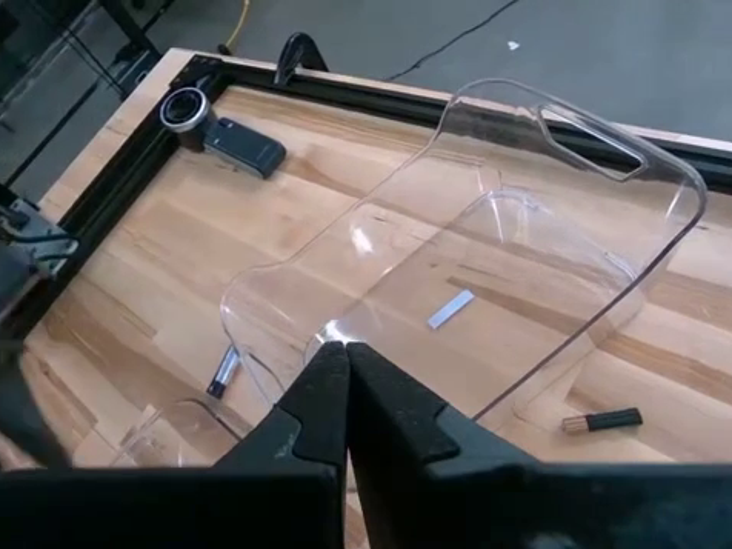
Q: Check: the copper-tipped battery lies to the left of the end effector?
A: No.
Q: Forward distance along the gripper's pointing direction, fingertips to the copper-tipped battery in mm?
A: 157mm.
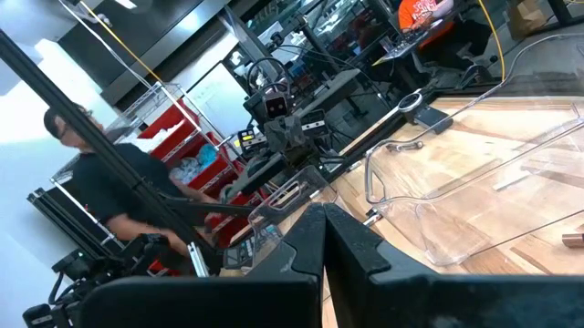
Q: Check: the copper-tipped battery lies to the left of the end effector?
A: No.
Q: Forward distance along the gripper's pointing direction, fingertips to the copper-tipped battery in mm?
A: 119mm.
